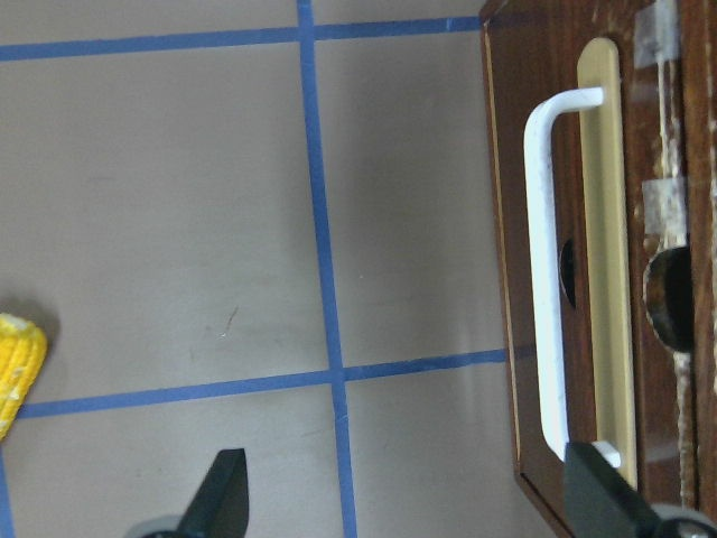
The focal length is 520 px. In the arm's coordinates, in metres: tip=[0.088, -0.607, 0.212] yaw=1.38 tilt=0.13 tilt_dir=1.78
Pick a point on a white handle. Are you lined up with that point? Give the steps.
White handle: at (542, 279)
Spot straight below the gripper: (345, 333)
Error right in the image ≈ 0.075 m
Error up in the image ≈ 0.048 m
Image right, in the arm's axes = (cos(yaw), sin(yaw)) = (cos(1.38), sin(1.38)) = (0.190, 0.982)
Image up, in the arm's axes = (-sin(yaw), cos(yaw)) = (-0.982, 0.190)
Move = error right × image right + error up × image up = 0.075 × (0.190, 0.982) + 0.048 × (-0.982, 0.190) = (-0.033, 0.083) m
Target = tip + move = (0.088, -0.607) + (-0.033, 0.083) = (0.055, -0.524) m
Distance to move = √((-0.033)² + 0.083²) = 0.089 m
Lined up (within 0.02 m)? 0.089 ≥ 0.02, so no
